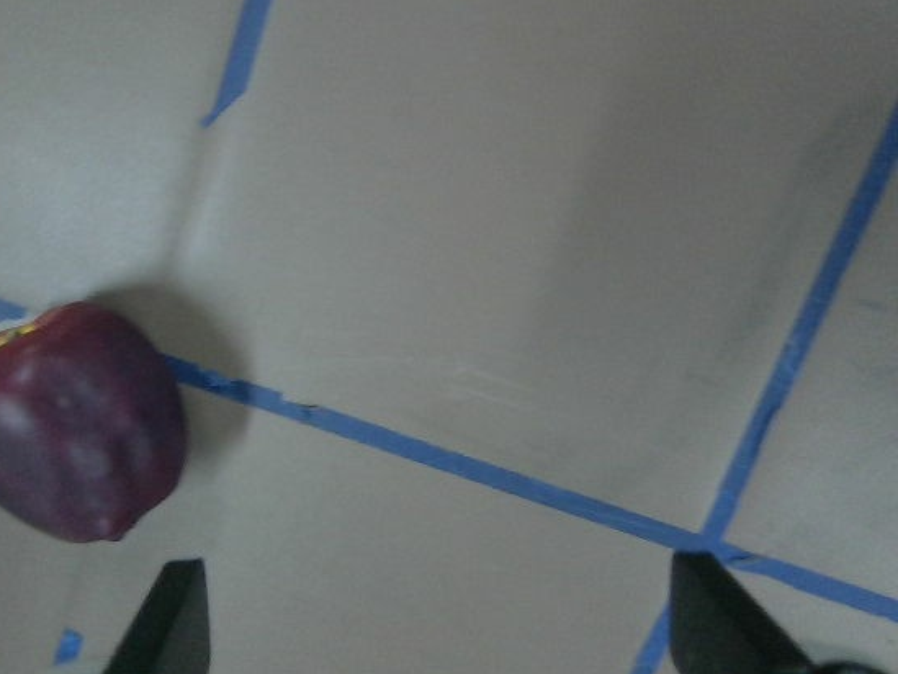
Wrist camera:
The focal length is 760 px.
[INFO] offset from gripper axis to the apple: left: 120 mm, up: 5 mm
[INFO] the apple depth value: 263 mm
